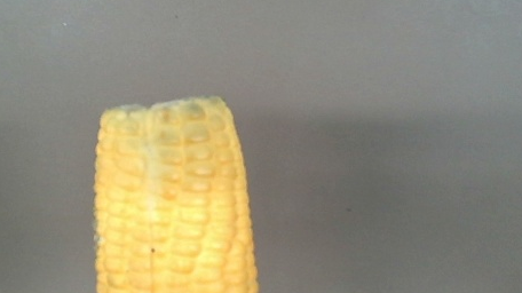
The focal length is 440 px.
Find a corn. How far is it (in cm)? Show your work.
Location: (176, 272)
Edges: (97, 288), (255, 280)
Apparent size = sqrt((255 - 97)^2 + (288 - 280)^2) = 158 px
True size ≈ 4.3 cm
Depth = focal length * true size / apparent size = 440 * 4.3 / 158 = 12.0 cm
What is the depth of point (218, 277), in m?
0.11
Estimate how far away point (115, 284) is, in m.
0.12
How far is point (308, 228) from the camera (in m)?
0.41
